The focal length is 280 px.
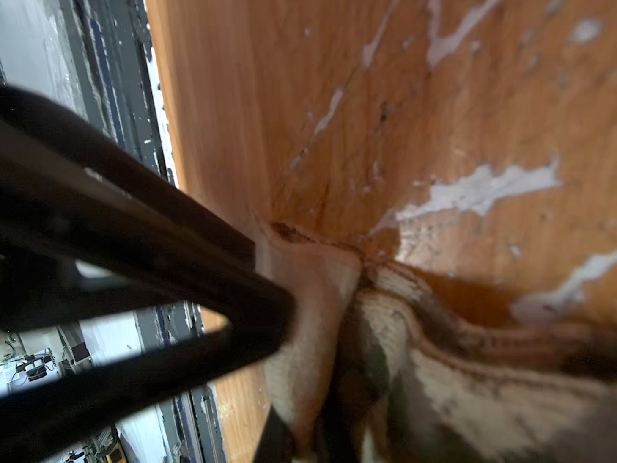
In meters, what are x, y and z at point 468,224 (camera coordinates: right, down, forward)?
(0.033, -0.001, 0.059)

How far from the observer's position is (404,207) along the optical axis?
6.6 cm

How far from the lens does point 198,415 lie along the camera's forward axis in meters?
0.212

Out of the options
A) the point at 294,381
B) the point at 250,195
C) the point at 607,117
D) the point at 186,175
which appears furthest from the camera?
the point at 186,175

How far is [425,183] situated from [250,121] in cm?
6.0

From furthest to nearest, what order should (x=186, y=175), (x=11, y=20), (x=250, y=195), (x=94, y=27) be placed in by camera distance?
(x=11, y=20), (x=94, y=27), (x=186, y=175), (x=250, y=195)

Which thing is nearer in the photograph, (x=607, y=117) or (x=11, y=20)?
(x=607, y=117)

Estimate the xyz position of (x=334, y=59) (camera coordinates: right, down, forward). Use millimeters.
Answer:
(6, -39, 69)

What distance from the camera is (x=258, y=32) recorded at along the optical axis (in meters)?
0.082

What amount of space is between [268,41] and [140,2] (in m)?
0.089

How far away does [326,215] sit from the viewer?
0.269 feet

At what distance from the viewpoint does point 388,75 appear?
0.202 feet

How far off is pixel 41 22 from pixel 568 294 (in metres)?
0.353

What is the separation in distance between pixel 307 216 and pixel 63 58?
245mm

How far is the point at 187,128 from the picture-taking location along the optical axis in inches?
4.69

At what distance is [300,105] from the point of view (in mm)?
79

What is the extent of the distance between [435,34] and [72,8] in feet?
0.732

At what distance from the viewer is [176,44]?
11.0cm

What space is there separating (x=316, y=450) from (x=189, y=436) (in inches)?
8.58

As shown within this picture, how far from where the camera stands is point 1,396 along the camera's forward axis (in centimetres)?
4.3

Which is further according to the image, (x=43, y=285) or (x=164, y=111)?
(x=164, y=111)

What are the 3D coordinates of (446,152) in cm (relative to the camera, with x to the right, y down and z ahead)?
(2.8, -1.5, 5.8)

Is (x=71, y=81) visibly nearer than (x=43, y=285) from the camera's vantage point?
No
